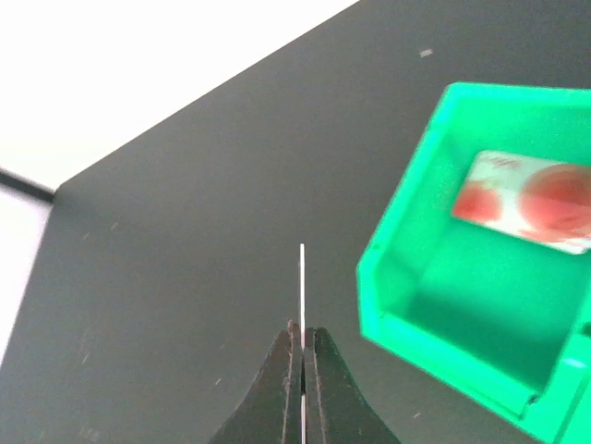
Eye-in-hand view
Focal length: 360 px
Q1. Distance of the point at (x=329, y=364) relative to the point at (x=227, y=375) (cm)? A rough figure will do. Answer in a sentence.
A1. The direct distance between the point at (x=227, y=375) and the point at (x=329, y=364) works out to 31cm.

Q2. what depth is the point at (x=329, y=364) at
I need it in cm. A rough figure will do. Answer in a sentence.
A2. The image puts the point at (x=329, y=364) at a depth of 7cm.

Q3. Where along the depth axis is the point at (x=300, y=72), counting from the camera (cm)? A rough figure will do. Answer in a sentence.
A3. The z-distance from the camera to the point at (x=300, y=72) is 47cm.

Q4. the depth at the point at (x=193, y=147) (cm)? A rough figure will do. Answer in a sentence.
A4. In camera coordinates, the point at (x=193, y=147) has a depth of 55cm.

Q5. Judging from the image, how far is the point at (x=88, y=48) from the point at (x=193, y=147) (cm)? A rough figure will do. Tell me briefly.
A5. The point at (x=88, y=48) and the point at (x=193, y=147) are 21cm apart.

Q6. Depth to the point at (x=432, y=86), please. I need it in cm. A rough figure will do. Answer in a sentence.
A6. The estimated depth of the point at (x=432, y=86) from the camera is 35cm.

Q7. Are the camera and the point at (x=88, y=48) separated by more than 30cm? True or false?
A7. true

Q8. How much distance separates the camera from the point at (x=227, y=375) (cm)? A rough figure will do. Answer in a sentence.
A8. From where the picture was taken, the point at (x=227, y=375) is about 35cm away.

